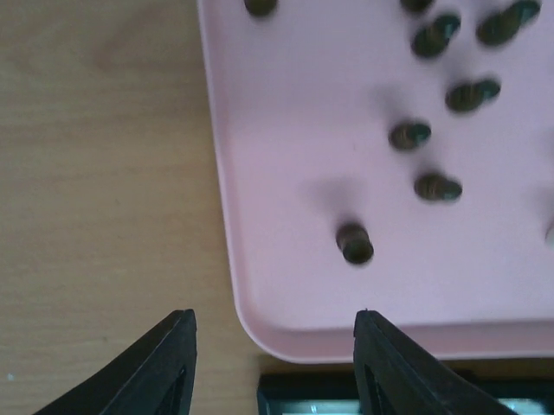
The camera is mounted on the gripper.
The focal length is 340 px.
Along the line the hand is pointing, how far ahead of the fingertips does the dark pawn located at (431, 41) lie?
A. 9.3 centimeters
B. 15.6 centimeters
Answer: A. 9.3 centimeters
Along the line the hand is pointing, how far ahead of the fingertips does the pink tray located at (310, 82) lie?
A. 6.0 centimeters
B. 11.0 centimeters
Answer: B. 11.0 centimeters
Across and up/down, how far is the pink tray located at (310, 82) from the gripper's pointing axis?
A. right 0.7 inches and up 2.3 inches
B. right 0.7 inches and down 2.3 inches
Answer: A. right 0.7 inches and up 2.3 inches
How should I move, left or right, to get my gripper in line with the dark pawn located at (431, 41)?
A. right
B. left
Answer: A. right
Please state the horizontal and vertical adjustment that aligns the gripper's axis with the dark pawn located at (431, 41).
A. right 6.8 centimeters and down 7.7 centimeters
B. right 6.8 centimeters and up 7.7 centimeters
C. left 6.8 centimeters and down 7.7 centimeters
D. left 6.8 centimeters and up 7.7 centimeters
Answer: B. right 6.8 centimeters and up 7.7 centimeters
